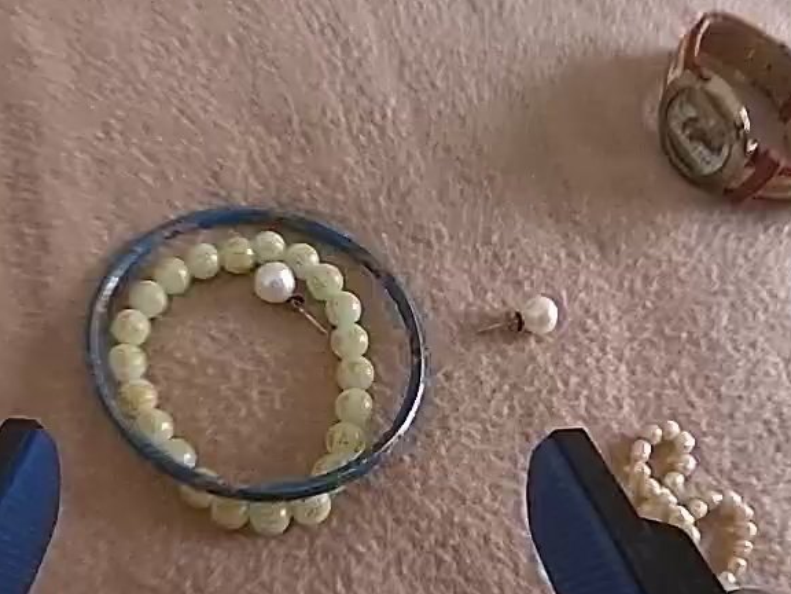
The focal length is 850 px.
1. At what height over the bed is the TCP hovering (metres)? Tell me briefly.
The drop is 0.032 m.
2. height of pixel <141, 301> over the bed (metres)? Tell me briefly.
Its height is 0.000 m.
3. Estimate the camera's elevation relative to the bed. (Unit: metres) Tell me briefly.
It's 0.160 m up.
